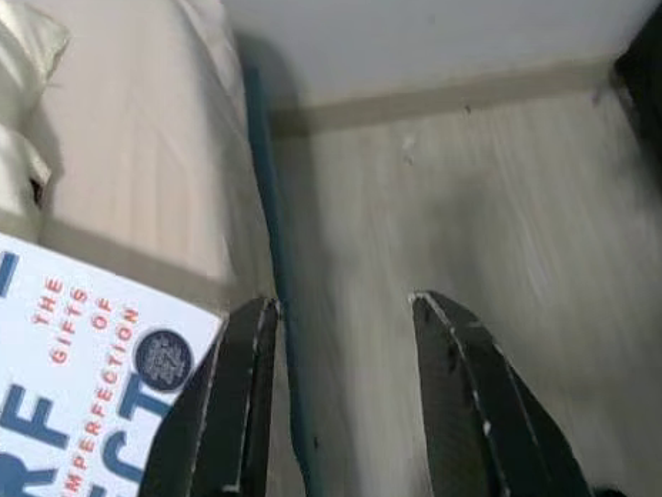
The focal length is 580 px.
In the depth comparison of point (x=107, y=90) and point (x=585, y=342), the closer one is point (x=107, y=90).
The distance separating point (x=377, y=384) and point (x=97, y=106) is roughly 18 in.
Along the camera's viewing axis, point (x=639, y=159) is 32 in out.
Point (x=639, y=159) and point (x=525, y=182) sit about 6 in from each other.
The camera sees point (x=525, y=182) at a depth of 32 in.
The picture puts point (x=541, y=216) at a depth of 31 in.
